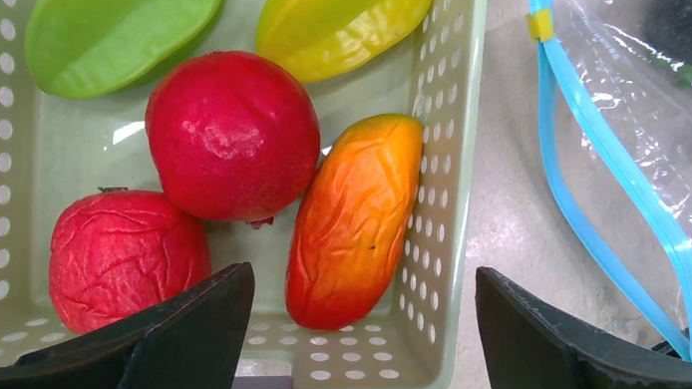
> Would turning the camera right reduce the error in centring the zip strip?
yes
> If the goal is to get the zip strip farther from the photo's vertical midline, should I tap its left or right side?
left
